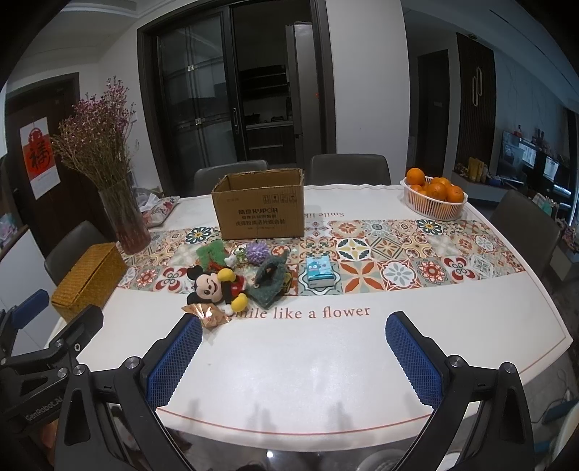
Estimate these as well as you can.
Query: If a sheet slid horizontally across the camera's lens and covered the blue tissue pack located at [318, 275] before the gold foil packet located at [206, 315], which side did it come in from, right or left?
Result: Right
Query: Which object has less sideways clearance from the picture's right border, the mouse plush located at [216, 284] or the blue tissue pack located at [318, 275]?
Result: The blue tissue pack
